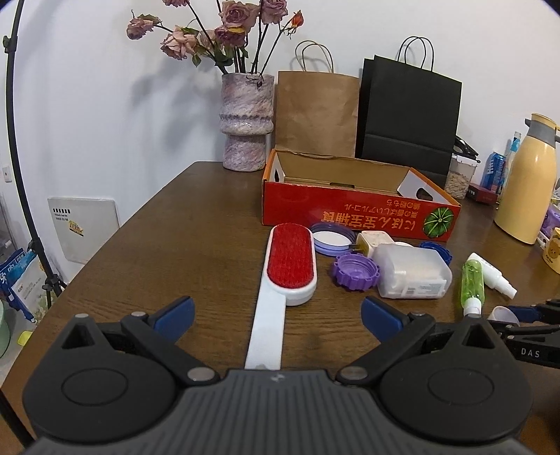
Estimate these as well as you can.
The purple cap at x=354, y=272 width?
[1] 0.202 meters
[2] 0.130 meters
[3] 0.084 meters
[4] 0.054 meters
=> [4]
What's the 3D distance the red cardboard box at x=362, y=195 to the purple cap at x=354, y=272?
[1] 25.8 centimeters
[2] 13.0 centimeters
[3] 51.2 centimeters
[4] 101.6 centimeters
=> [2]
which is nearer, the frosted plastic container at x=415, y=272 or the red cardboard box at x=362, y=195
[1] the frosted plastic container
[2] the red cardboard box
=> [1]
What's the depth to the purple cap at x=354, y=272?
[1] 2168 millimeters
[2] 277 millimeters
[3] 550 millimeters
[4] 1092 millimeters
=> [2]
